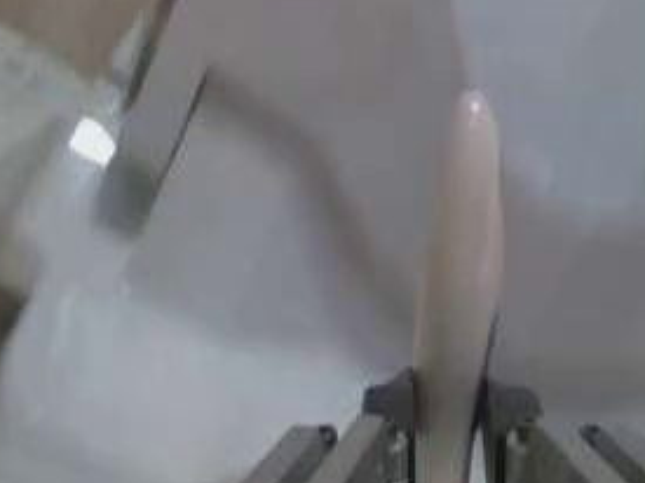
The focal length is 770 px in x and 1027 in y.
Is the point at column 137, row 399 or the point at column 345, row 308 the nearer one?

point at column 137, row 399

Is the point at column 397, row 151 or the point at column 634, row 24 the nearer one?

point at column 397, row 151

Is the point at column 120, row 284 or the point at column 45, row 467 the nearer one?

point at column 45, row 467

What's the depth to the point at column 397, row 17? Answer in millimetres.

351

Tell me the distance between the point at column 634, row 24 and the point at column 45, row 467. Answer in millimetres.

363

